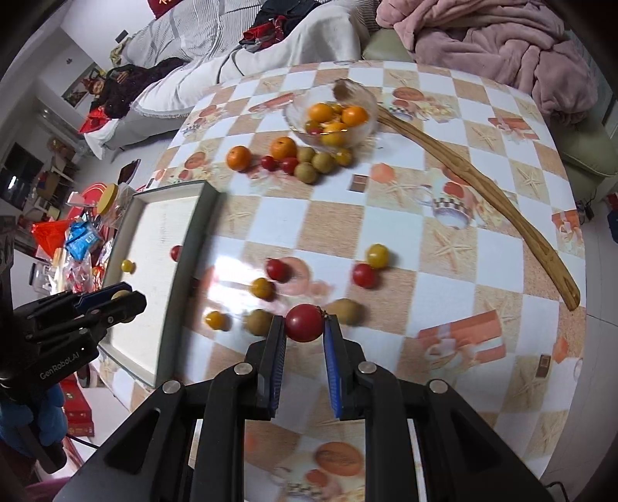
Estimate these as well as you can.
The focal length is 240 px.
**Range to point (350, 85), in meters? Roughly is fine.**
0.26 meters

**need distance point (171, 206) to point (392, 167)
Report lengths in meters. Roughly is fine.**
0.34 meters

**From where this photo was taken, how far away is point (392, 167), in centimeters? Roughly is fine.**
26 centimeters

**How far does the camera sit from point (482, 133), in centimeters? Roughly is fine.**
23 centimeters

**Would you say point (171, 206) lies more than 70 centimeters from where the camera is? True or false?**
false

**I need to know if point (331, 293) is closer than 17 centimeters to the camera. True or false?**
false

